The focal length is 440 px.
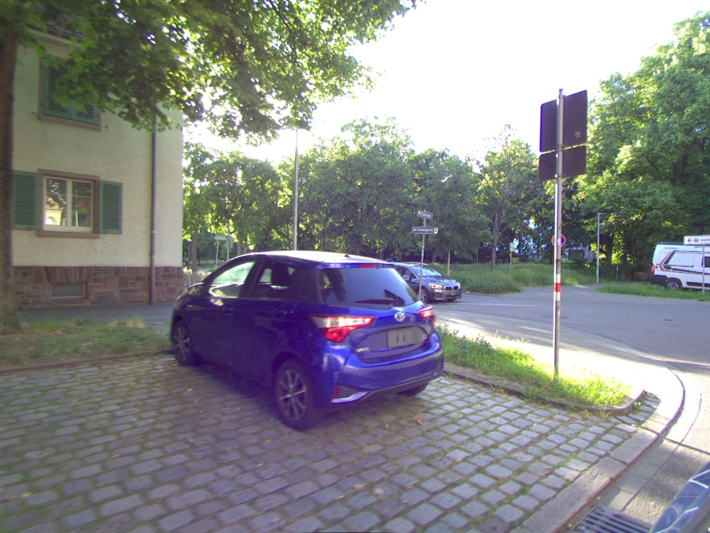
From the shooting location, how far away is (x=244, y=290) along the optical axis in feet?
15.6

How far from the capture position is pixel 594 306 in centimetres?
1563

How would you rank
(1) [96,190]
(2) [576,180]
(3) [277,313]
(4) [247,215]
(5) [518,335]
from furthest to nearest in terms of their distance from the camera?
1. (2) [576,180]
2. (4) [247,215]
3. (1) [96,190]
4. (5) [518,335]
5. (3) [277,313]

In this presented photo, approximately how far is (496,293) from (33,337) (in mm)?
19791

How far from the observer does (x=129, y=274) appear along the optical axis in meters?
12.1

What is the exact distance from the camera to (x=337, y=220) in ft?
106

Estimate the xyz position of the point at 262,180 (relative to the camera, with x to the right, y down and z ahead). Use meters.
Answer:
(-5.44, -4.83, 25.63)

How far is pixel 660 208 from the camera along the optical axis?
2637cm

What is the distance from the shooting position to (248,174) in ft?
80.7

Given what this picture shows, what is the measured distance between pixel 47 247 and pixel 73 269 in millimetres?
776

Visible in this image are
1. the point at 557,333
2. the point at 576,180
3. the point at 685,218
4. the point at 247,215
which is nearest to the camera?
the point at 557,333

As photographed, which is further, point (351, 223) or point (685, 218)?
point (351, 223)

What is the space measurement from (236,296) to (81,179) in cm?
928

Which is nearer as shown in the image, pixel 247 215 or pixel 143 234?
pixel 143 234

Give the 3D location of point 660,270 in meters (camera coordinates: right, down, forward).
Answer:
(16.01, 0.20, 23.31)

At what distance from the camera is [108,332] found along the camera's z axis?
7.07 metres

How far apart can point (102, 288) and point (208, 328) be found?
8.33 meters

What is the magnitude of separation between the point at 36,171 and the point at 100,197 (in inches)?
58.0

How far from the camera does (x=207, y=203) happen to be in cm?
2475

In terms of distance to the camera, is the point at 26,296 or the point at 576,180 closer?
the point at 26,296

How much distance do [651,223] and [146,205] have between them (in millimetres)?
29734

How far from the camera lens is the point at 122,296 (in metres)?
12.0

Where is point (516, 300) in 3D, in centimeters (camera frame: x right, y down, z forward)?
(666, 133, 1830)
